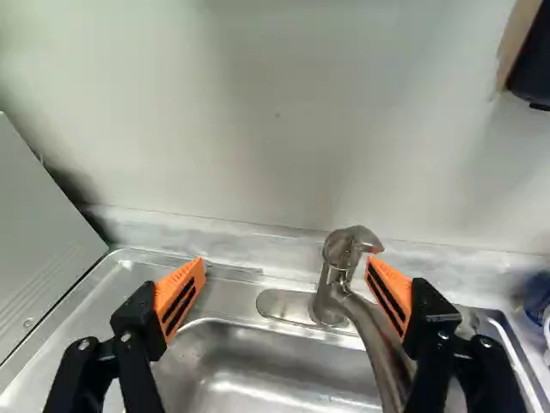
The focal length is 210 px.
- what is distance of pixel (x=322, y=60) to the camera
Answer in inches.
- 8.9 in
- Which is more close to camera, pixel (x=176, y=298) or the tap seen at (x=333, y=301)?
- pixel (x=176, y=298)
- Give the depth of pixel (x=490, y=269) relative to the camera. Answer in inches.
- 13.6 in
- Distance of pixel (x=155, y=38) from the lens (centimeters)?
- 23.8 cm
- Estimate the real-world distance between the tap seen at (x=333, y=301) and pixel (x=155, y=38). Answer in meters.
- 0.389 m
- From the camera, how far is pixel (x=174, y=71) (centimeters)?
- 26.0 cm
